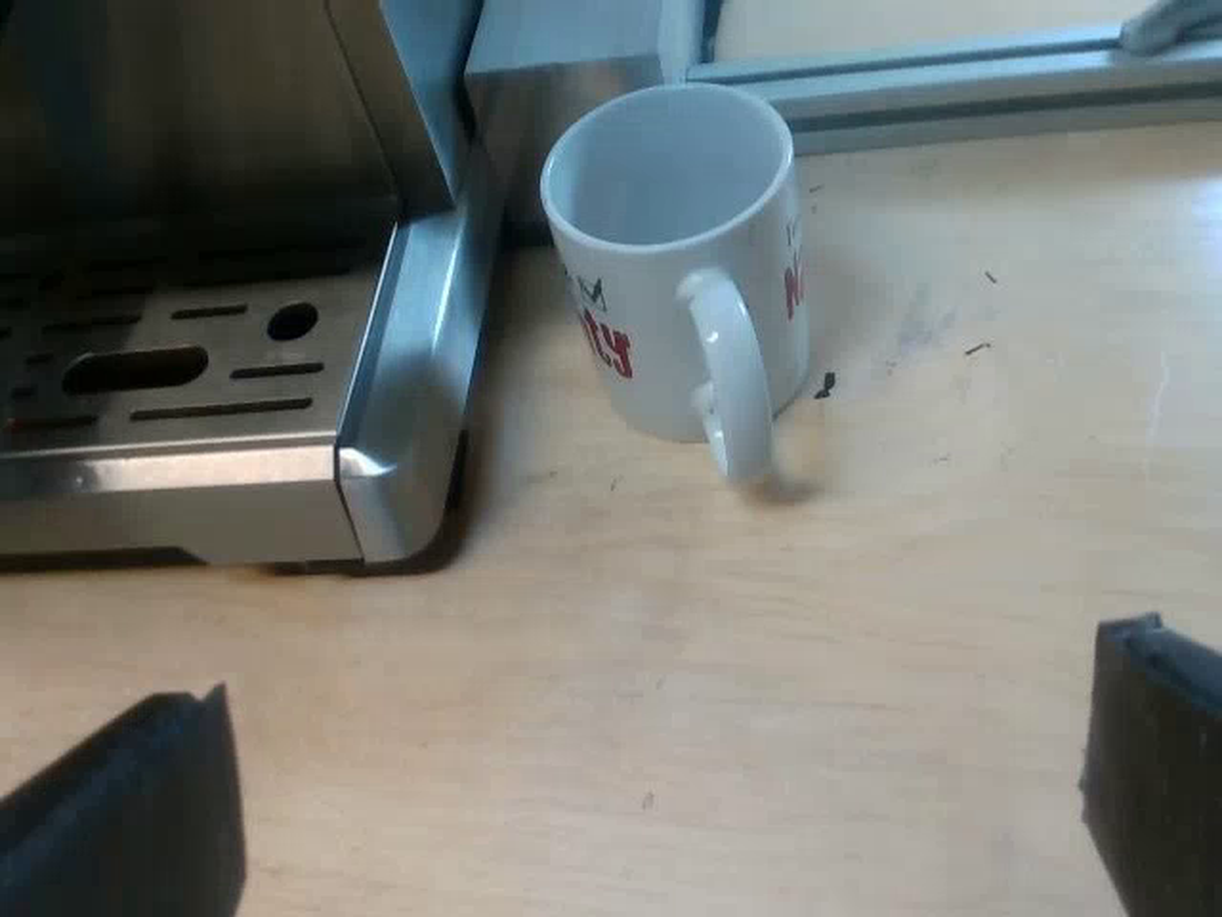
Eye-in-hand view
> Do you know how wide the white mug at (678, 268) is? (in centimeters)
7.7 centimeters.
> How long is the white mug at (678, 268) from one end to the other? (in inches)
4.8 inches.
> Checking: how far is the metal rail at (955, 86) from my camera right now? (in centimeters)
48.3 centimeters.
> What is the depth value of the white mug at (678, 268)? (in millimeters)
354 millimeters.
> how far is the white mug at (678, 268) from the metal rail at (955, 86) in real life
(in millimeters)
201 millimeters.
